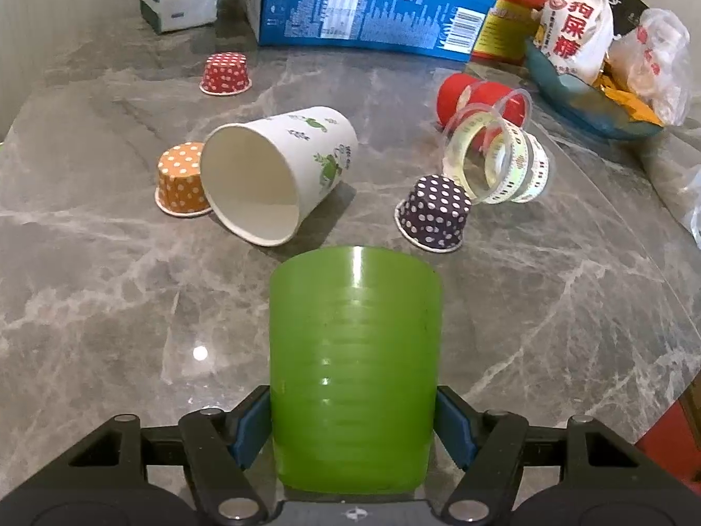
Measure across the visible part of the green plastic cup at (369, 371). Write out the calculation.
Real size ≈ 5.7 cm
Opposite edges: (269, 371), (438, 371)
Size in the image = 438 − 269 = 169 px
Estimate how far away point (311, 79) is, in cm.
34.3
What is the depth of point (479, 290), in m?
0.232
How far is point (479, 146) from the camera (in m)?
0.284
